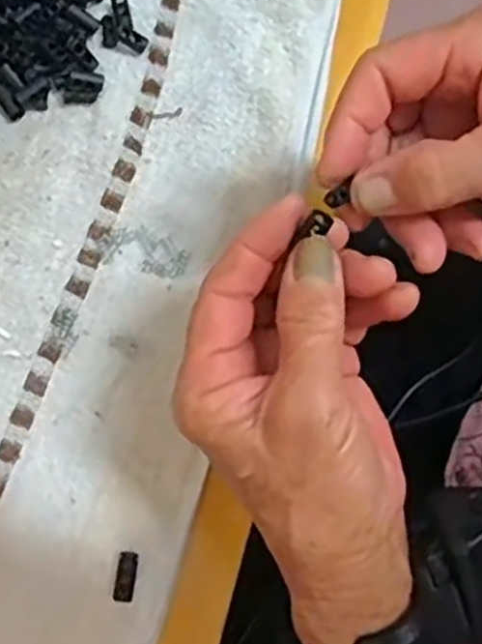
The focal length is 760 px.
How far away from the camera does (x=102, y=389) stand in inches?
14.44

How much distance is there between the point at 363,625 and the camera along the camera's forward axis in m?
0.282

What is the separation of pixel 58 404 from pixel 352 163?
7.19 inches

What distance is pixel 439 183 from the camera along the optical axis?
257 millimetres

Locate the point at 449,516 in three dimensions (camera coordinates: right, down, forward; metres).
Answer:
(0.079, 0.074, 0.308)

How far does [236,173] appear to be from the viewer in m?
0.388

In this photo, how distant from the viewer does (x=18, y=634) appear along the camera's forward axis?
1.136 feet

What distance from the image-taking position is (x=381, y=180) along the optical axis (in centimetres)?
27.0

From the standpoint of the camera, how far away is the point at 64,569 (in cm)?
35.4

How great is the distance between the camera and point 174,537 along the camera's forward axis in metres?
0.364

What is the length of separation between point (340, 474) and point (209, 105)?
0.216m

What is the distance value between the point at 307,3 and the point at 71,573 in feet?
1.024

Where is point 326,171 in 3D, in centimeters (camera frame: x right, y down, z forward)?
(3.1, -5.6, 28.0)

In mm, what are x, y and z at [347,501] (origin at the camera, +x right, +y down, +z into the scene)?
(34, 58, 261)

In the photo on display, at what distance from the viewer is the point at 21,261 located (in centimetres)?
37.1

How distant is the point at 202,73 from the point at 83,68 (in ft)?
0.205

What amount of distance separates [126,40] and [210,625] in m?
0.291

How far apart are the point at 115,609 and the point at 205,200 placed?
0.198 metres
